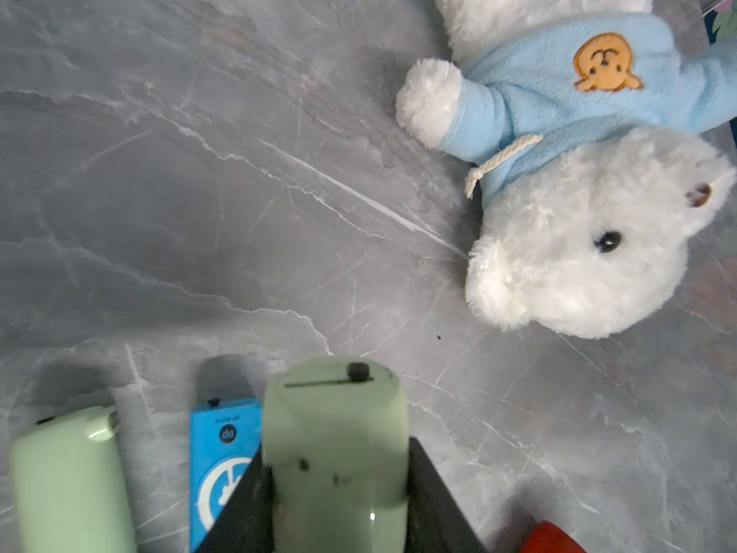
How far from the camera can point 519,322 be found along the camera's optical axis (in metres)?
0.21

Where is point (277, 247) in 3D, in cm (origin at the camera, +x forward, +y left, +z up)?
(19.4, 5.9, 1.7)

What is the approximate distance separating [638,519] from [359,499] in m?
0.33

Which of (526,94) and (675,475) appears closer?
(526,94)

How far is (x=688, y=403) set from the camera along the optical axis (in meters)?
0.31

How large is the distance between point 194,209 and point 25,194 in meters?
0.08

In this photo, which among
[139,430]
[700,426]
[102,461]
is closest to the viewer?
[102,461]

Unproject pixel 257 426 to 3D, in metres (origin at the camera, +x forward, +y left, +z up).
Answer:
(0.150, 0.056, -0.070)

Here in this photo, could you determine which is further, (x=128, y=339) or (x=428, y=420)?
(x=428, y=420)

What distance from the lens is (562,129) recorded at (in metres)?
0.18

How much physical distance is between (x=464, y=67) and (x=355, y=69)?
0.08m

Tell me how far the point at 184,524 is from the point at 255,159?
7.92 inches

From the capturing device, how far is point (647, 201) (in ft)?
0.53

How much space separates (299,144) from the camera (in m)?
0.21

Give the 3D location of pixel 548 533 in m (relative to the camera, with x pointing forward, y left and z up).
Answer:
(0.213, -0.118, -0.160)

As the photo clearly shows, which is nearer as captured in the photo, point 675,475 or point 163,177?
point 163,177

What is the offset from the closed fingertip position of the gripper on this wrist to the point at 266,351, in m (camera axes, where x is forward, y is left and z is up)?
(0.089, 0.055, 0.008)

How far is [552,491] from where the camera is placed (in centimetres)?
24.5

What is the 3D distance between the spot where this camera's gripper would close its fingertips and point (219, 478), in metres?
0.09

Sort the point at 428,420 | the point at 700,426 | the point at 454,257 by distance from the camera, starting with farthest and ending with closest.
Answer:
1. the point at 700,426
2. the point at 454,257
3. the point at 428,420

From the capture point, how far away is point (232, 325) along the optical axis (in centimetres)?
17.9

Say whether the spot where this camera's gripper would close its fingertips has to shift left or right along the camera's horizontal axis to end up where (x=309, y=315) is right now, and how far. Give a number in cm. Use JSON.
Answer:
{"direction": "left", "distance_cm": 3.1}

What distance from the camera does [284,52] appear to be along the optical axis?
21.4 cm

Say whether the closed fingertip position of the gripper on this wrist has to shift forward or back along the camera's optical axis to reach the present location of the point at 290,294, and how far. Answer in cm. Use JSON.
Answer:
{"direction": "forward", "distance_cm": 9.9}

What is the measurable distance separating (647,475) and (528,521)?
0.13 m

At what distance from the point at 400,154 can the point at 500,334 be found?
0.15 meters

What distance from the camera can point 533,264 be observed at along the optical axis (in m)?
0.19
